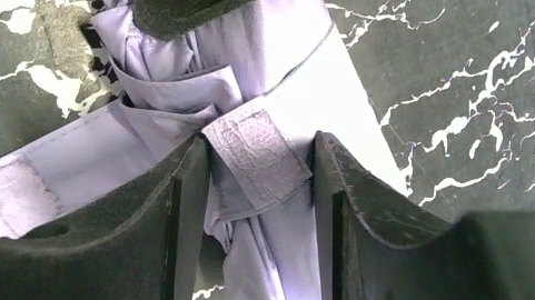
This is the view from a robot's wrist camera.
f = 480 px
Would the gripper come within 0.04 meters of the umbrella at (279, 59) if it went straight ahead?
A: Yes
B: No
A
Pretend the robot grabs the umbrella at (279, 59) and brings it to the matching strap at (2, 192). Does the gripper carry it left or right in the frame?
A: left
B: right
A
Down or up: in the picture, where is the umbrella at (279, 59) compared with the matching strap at (2, 192)?
A: down
B: up
B
Is 0.028 meters forward too far, in the sense that the gripper's fingertips would go past the umbrella at (279, 59)?
A: No
B: Yes
B
